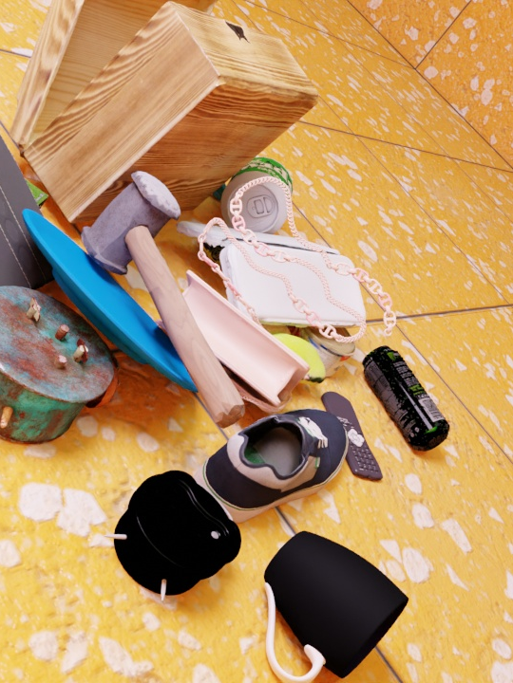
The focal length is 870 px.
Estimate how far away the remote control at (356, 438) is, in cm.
97.9
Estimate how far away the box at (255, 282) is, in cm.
101.9
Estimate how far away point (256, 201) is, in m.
1.117
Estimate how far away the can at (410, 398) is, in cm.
107.0
